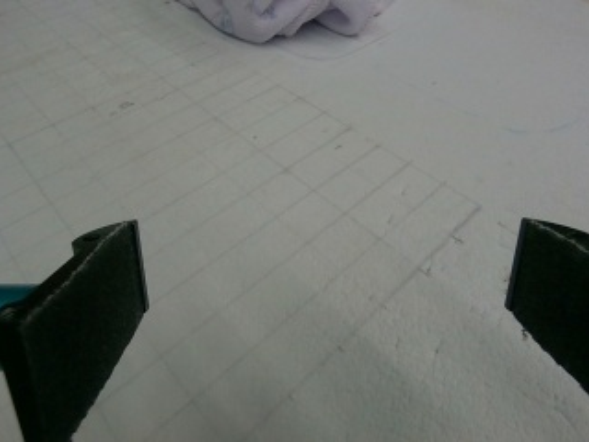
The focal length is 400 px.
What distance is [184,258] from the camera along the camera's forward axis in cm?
16.2

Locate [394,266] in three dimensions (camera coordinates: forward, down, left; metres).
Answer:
(0.162, 0.018, -0.040)

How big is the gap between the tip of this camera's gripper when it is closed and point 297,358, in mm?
48

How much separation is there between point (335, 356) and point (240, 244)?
0.198 ft

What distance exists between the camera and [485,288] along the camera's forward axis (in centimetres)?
15.6

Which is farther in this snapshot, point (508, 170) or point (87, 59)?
point (87, 59)

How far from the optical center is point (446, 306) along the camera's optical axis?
0.495 feet

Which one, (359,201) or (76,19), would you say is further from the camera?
(76,19)

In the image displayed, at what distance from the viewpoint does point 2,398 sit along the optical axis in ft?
0.41

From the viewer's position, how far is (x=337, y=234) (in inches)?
6.76

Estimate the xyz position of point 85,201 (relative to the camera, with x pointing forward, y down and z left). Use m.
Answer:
(0.181, -0.009, 0.096)

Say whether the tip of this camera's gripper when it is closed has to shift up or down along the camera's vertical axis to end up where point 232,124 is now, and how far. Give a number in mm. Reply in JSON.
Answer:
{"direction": "up", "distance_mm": 60}

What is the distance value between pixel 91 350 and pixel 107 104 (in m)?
0.20

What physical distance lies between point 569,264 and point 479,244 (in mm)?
97

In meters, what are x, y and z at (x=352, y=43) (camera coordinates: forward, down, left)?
(0.279, -0.124, -0.040)

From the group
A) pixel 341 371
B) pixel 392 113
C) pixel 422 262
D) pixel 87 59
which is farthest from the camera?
pixel 87 59

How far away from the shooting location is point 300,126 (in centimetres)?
22.0

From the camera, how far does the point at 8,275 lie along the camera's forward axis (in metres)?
0.16

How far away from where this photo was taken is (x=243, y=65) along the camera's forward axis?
0.26m

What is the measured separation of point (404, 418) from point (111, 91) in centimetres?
23.3

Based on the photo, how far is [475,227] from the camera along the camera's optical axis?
0.576 feet

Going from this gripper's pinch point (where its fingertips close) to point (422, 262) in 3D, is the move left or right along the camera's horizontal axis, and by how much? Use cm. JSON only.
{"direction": "right", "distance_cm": 4.6}

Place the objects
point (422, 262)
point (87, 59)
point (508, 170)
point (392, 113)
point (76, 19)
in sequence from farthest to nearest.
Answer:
point (76, 19), point (87, 59), point (392, 113), point (508, 170), point (422, 262)

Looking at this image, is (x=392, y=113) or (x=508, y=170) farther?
(x=392, y=113)

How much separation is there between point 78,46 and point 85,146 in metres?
0.12

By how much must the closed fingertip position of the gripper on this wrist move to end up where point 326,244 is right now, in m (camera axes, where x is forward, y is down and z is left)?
(0.056, 0.003, -0.008)

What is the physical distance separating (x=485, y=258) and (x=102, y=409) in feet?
0.50
